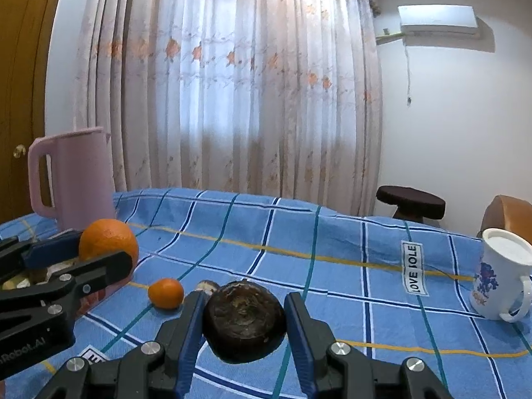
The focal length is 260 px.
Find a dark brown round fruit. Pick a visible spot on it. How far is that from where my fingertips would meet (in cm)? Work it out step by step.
Where the fingertips would meet: pixel (244, 303), depth ≈ 12.9 cm
Dark brown round fruit: pixel (243, 317), depth ≈ 10.6 cm
Forward = object depth - fingertip depth = 10.6 - 12.9 = -2.3 cm
Right of the fingertips ≈ -0.1 cm
Down from the fingertips ≈ 0.0 cm
Total distance = √(forward² + right² + down²) = √((-2.3)² + (-0.1)² + 0.0²) = 2.3 cm
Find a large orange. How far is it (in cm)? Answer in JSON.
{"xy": [105, 236], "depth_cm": 14.9}
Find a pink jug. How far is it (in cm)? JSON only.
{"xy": [82, 187], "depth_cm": 43.1}
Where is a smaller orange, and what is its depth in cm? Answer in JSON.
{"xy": [166, 292], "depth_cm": 25.5}
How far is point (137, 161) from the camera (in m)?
1.056
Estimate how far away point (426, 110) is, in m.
1.715
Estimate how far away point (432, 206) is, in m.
1.528
